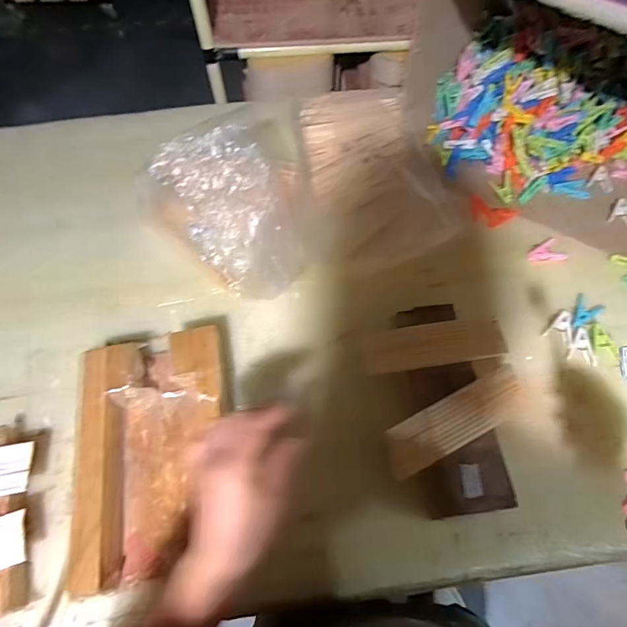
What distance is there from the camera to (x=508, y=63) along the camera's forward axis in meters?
0.75

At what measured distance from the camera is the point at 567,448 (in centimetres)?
53.3

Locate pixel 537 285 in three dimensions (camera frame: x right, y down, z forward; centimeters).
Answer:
(33.7, -4.2, 64.1)

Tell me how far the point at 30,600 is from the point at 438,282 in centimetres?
63.6

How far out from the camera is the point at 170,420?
0.55 m

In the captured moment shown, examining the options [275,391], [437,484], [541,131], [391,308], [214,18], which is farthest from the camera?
[214,18]

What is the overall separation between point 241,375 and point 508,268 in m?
0.43

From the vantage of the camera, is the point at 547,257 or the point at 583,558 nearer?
the point at 583,558

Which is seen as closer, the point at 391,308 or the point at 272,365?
the point at 272,365

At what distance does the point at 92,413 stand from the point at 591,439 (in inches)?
24.07

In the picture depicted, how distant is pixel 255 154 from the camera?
1.938 ft

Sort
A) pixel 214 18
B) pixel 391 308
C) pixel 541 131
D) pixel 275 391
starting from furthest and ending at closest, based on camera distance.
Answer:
pixel 214 18 → pixel 541 131 → pixel 391 308 → pixel 275 391

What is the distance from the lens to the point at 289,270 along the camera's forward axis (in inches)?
24.47

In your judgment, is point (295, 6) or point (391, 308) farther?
point (295, 6)

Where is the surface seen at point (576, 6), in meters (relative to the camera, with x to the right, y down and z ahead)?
(0.292, -0.341, 0.474)

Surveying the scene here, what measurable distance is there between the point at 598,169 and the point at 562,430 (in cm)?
48.6

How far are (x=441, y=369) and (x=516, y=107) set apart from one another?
0.52 m

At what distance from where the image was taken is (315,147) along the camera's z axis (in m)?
0.72

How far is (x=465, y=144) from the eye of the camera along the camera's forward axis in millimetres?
756

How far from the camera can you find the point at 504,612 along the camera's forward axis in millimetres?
1122

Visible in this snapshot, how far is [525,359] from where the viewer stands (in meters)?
0.59

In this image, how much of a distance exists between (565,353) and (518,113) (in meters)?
0.42

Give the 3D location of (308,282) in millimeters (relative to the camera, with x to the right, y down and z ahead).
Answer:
(-7, -45, 622)
